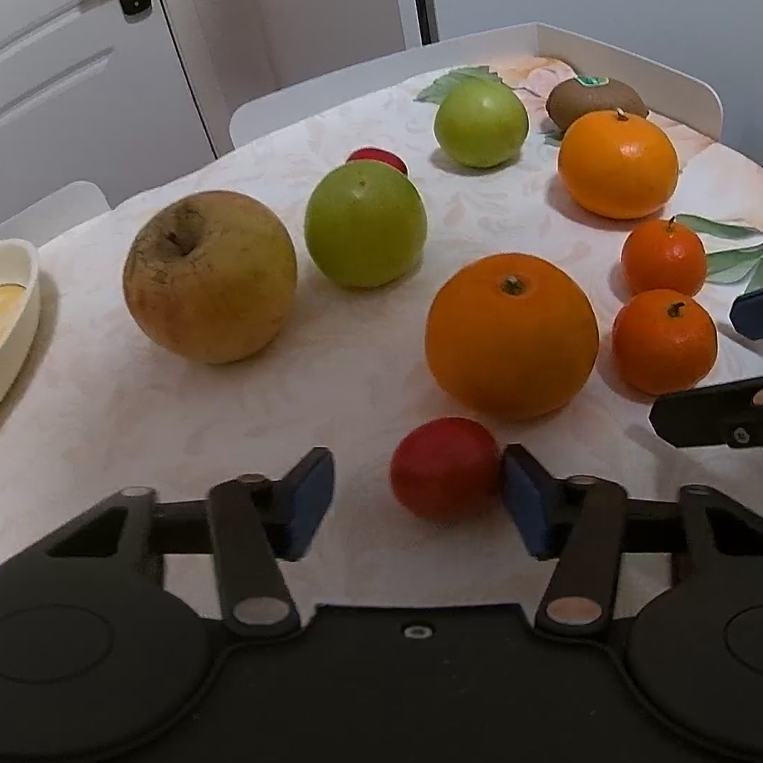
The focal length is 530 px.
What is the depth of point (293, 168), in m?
0.33
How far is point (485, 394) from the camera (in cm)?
15.9
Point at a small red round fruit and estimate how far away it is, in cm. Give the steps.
Pixel: (446, 470)
Edges: (392, 488), (499, 450)
Size in the image = √((499 − 392)² + (488 − 450)²) = 114 px
True size ≈ 3.3 cm
Depth = focal length × true size / size in the image = 530 × 3.3 / 114 = 15.3 cm
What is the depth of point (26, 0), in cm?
69.2
